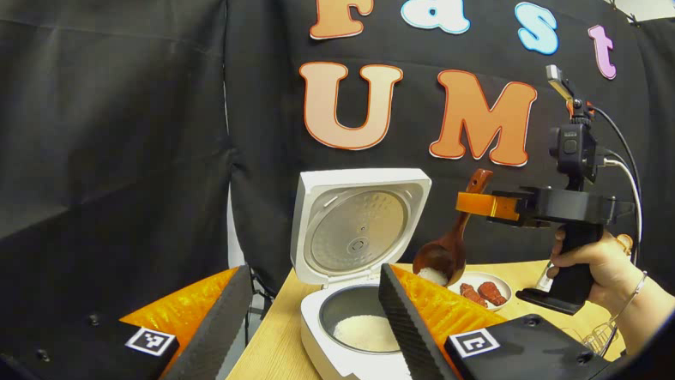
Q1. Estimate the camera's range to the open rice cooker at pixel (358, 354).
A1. 33.6 cm.

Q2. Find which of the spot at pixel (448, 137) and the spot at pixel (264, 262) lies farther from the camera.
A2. The spot at pixel (264, 262).

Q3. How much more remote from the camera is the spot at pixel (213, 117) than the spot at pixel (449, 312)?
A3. 70.3 cm.

